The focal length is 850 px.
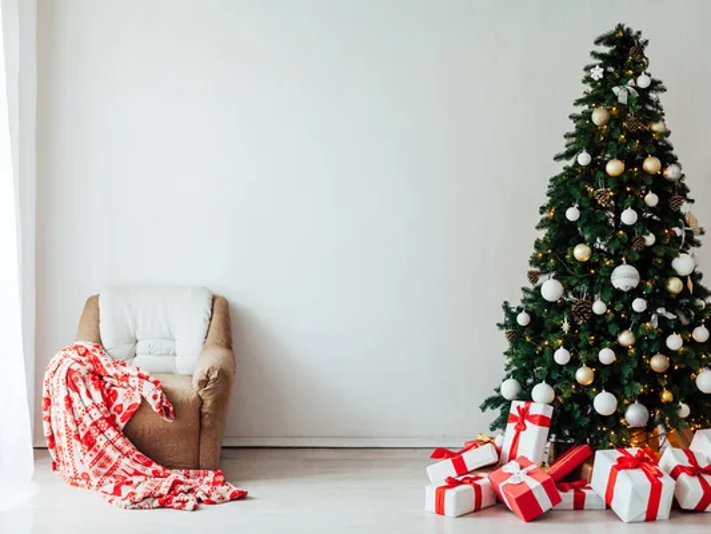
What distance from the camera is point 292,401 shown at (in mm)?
4891

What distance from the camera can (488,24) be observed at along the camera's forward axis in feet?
16.0

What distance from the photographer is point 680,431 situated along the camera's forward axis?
3.89 metres

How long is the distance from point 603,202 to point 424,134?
1.32 meters

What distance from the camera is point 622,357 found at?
385 centimetres

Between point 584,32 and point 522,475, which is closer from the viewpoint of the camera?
point 522,475

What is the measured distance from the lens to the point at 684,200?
13.0 feet

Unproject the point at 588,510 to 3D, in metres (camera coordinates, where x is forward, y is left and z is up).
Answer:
(3.67, -1.00, -1.04)

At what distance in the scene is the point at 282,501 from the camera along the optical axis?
3.75 metres

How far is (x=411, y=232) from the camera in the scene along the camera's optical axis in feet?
16.1

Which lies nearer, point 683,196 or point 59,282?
point 683,196

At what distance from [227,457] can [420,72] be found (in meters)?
2.40

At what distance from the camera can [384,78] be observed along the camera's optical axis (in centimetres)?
485

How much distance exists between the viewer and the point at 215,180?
4.82m

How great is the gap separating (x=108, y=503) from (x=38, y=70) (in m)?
2.47

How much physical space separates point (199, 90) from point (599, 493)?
2.97 metres

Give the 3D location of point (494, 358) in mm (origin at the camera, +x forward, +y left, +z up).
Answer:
(4934, -801, -528)

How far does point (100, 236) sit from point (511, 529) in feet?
9.05

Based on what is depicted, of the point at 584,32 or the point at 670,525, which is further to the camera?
the point at 584,32

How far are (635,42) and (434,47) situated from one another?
1214 millimetres

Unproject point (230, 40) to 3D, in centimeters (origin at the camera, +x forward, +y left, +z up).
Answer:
(479, 71, 127)
